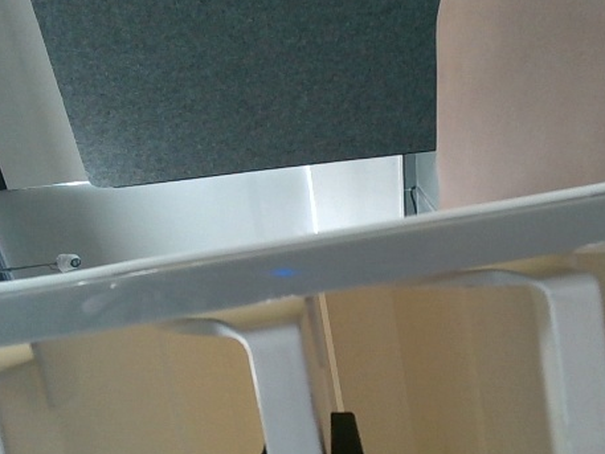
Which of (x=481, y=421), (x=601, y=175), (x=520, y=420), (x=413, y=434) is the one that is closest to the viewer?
(x=520, y=420)

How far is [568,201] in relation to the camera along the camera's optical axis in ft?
0.33

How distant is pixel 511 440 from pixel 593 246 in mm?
67

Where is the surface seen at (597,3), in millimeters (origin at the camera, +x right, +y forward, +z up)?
(142, 242, 108)

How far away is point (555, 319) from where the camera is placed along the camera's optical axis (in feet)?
0.36

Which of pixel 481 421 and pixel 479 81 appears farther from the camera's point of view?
pixel 479 81

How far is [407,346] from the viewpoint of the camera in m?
0.21

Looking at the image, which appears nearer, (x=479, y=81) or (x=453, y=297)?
(x=453, y=297)

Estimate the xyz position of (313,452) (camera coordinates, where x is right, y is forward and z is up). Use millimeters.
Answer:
(2, 110, -50)

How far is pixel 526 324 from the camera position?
123 mm

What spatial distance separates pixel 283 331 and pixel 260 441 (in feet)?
0.15

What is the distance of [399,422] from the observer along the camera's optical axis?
0.22 m

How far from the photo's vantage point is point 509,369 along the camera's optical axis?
137 millimetres

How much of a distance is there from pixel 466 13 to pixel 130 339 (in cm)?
39.8

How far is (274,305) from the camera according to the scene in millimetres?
110

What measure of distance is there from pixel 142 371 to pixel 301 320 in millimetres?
55

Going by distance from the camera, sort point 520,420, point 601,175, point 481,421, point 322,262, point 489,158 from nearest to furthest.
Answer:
point 322,262
point 520,420
point 481,421
point 601,175
point 489,158

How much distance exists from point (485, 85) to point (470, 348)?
0.950 feet

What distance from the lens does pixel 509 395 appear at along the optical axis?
0.14 metres

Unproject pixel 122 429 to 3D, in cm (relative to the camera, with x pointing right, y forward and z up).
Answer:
(-4.7, 13.6, -5.3)

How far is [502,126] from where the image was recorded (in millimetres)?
370

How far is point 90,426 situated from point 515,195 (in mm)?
317

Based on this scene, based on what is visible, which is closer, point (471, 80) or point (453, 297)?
point (453, 297)
